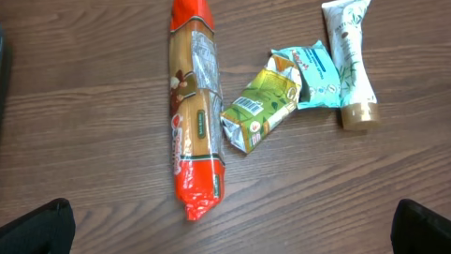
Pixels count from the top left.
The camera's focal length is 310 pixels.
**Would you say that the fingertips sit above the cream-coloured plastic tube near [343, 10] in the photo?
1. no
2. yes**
1

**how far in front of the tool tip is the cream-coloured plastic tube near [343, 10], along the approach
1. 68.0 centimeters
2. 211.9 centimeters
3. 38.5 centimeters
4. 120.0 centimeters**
3

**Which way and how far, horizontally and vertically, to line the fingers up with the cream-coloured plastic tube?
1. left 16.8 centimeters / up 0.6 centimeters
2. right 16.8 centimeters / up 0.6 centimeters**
2

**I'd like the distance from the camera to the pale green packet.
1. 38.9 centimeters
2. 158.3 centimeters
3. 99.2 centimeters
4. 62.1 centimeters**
1

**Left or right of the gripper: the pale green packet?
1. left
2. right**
2

